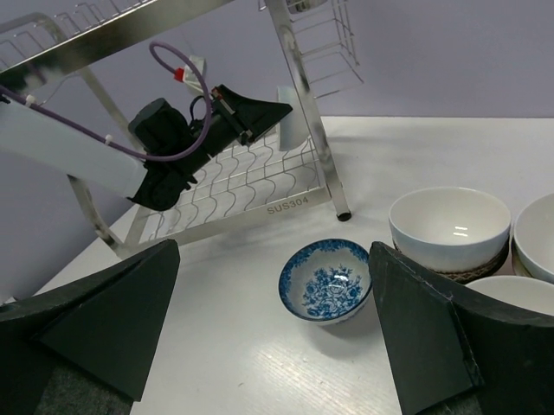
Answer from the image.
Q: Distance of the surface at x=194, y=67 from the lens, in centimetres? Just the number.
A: 51.3
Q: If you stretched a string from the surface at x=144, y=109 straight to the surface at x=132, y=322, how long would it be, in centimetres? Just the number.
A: 45.9
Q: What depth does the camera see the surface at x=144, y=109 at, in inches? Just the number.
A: 19.6
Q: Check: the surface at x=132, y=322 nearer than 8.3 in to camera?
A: Yes
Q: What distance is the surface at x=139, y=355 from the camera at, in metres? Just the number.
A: 0.111
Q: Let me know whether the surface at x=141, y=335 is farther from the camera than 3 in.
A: Yes
